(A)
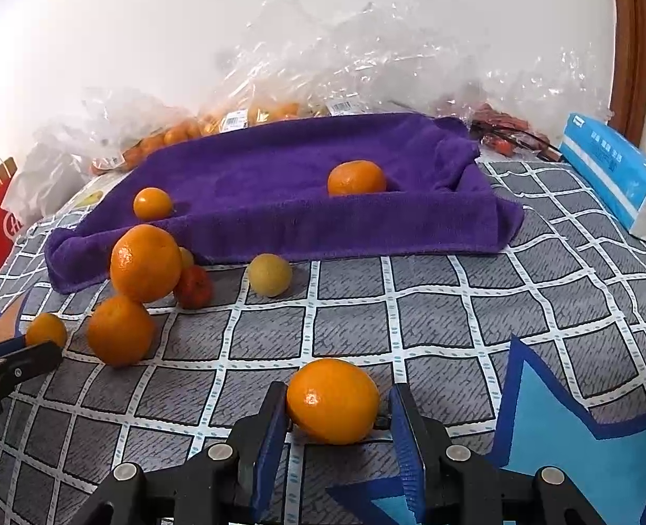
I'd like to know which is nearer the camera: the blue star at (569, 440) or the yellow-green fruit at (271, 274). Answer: blue star
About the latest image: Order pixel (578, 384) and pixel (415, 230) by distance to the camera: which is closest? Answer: pixel (578, 384)
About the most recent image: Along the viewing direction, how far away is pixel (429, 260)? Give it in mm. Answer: 185
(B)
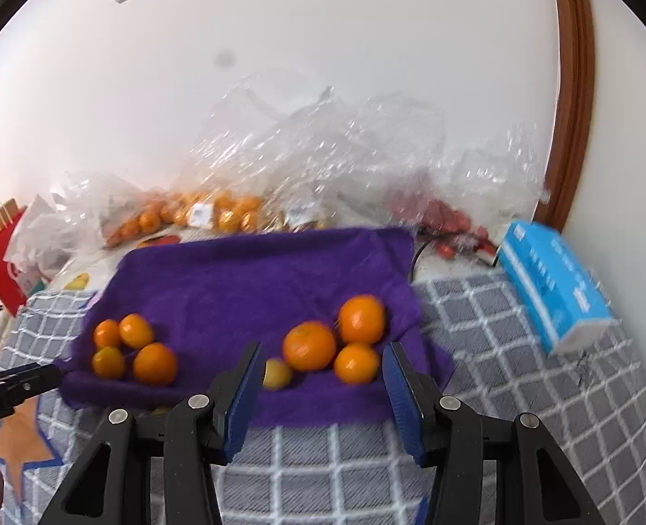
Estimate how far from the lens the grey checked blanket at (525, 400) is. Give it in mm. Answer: 171
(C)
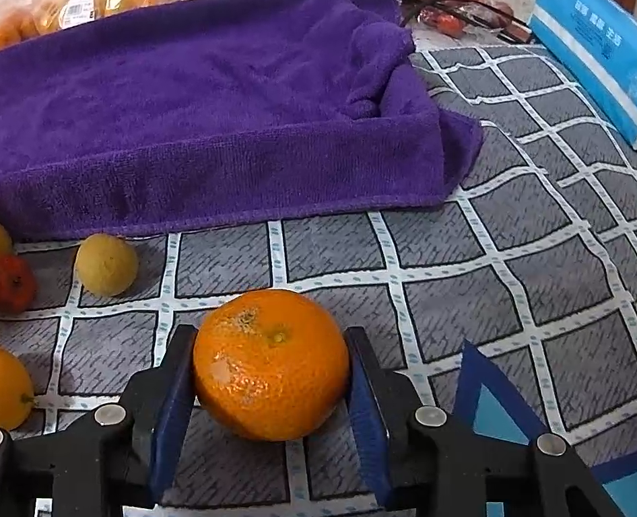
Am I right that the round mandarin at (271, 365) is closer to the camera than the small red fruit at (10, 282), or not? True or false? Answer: true
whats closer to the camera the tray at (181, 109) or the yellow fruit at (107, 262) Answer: yellow fruit
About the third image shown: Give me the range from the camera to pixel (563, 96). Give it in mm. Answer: 217
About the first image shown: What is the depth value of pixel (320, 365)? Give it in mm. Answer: 107
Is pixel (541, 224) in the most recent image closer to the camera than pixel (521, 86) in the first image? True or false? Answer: true
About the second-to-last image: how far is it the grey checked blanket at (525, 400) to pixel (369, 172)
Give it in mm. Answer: 285
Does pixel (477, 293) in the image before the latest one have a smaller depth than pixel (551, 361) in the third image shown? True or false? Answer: false
